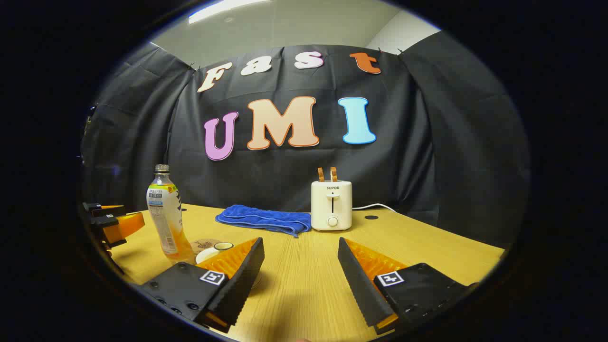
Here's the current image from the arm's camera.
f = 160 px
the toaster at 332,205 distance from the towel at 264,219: 0.230 m
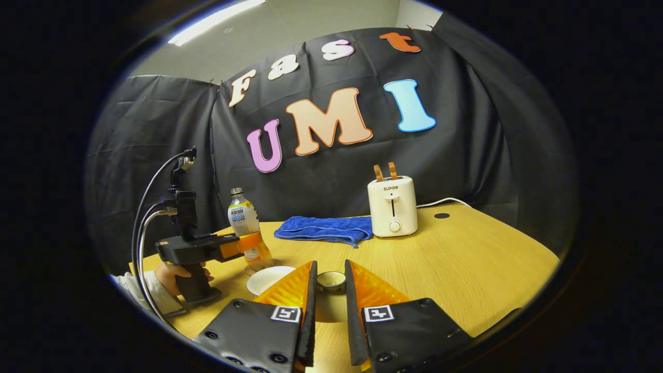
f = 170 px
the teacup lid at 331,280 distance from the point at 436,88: 0.876 m
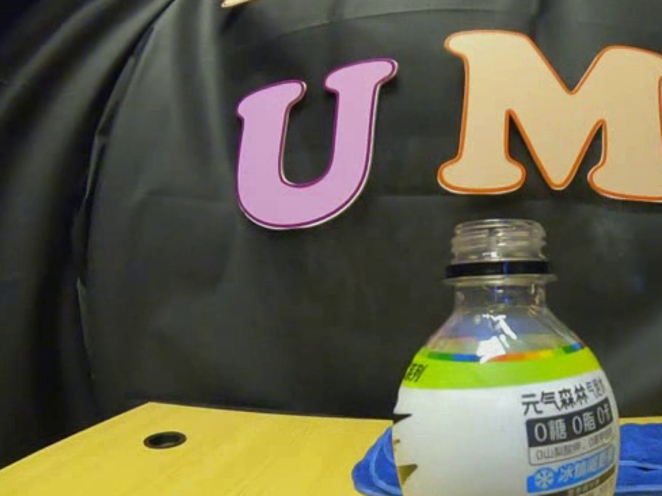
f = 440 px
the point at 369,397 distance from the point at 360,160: 0.385 m
